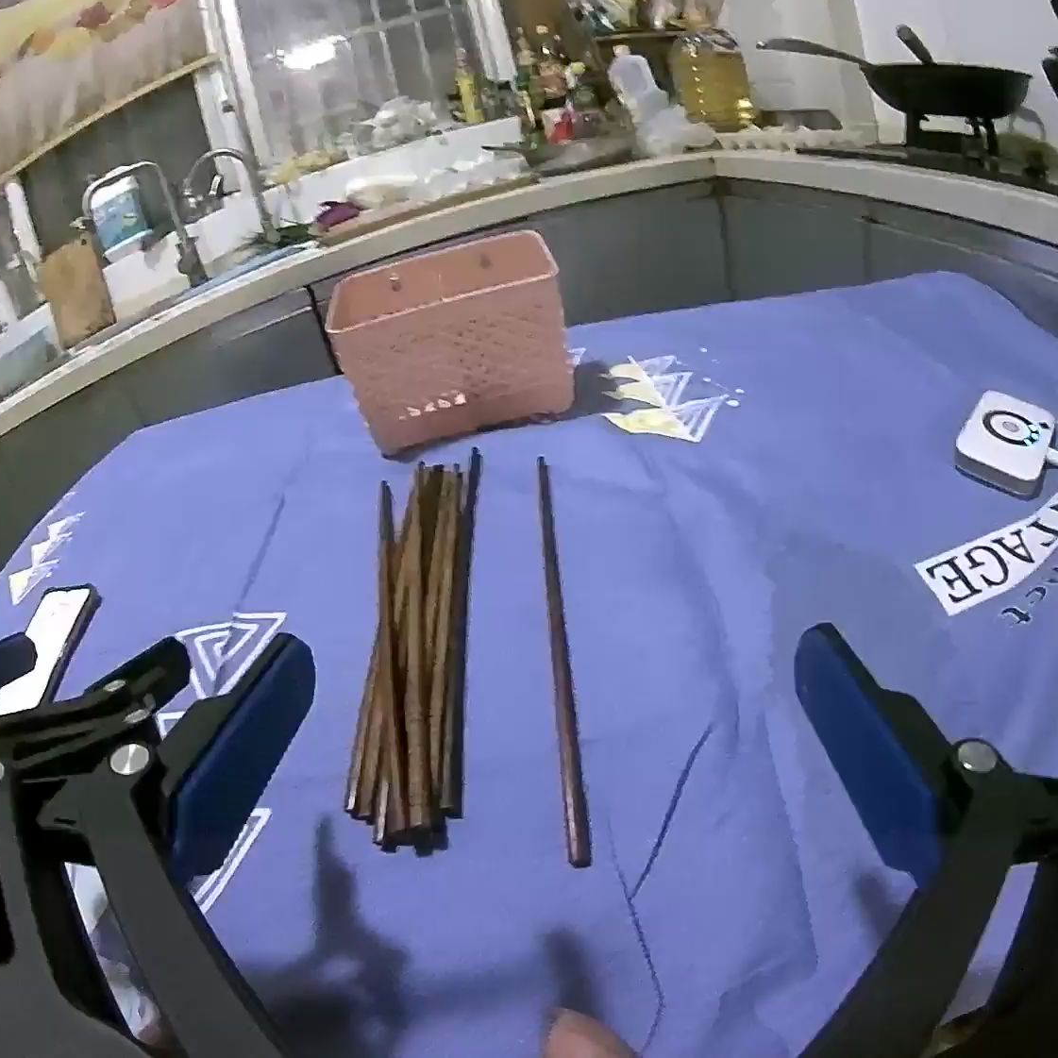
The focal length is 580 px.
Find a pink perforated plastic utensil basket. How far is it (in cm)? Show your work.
Position in the image: (452, 340)
Edge pixels: (343, 369), (563, 315)
Size in the image = sqrt((563 - 343)^2 + (369 - 315)^2) = 227 px
Physical size: about 15.6 cm
Distance = focal length * physical size / size in the image = 580 * 15.6 / 227 = 39.9 cm
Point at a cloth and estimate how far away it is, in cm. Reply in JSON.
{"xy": [751, 467], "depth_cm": 32.8}
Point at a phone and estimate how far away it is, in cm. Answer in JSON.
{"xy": [64, 612], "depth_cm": 32.0}
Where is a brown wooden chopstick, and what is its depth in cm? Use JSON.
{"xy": [579, 838], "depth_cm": 18.1}
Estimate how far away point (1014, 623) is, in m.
0.197
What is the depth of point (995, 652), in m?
0.190
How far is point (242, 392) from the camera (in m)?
0.877
